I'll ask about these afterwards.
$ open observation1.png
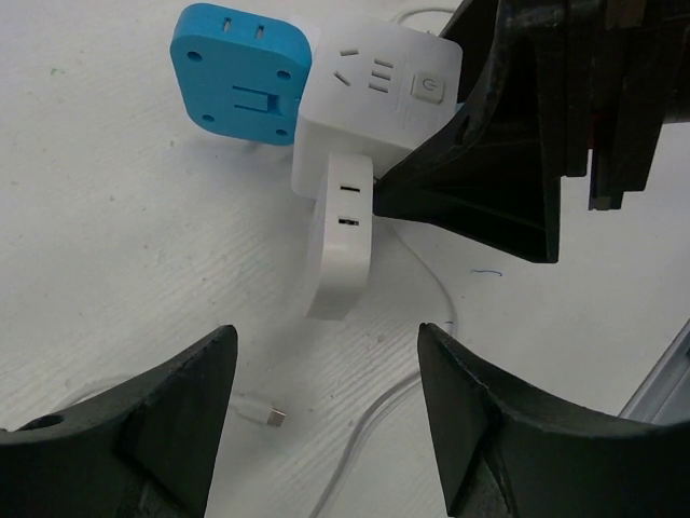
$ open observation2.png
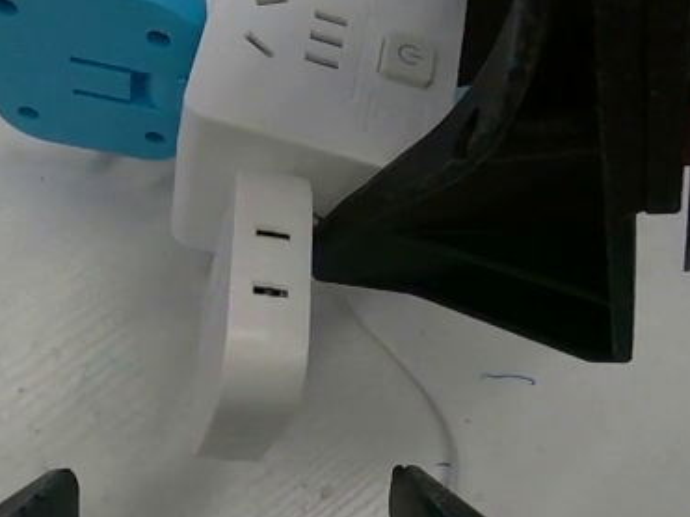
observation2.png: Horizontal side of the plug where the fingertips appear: right
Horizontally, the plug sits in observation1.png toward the left.
